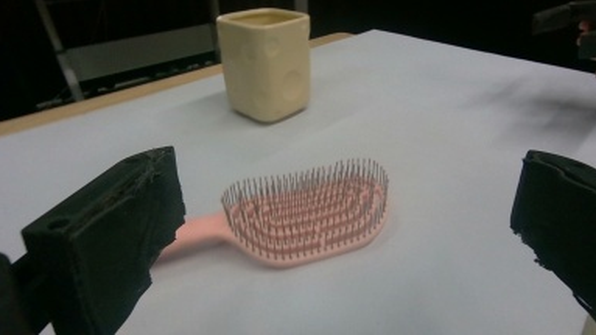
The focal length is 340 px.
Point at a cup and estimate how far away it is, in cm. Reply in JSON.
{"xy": [265, 33], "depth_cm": 33.0}
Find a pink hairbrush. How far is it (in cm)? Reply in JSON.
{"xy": [301, 217], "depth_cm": 24.8}
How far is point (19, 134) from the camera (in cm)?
36.9
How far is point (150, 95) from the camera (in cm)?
46.2
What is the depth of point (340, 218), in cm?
24.6
